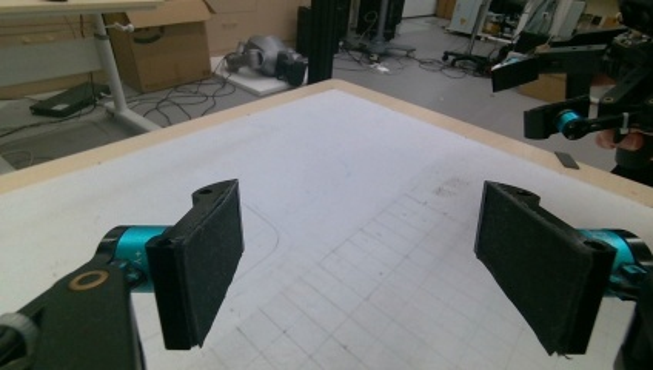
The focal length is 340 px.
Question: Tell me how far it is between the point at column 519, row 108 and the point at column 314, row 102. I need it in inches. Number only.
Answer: 95.4

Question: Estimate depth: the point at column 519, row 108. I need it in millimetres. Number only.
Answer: 2452

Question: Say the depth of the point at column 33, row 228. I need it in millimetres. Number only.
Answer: 277

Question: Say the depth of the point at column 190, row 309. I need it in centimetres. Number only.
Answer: 6.9

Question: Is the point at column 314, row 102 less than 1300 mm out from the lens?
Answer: Yes

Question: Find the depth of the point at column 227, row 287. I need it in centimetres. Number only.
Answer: 8.9

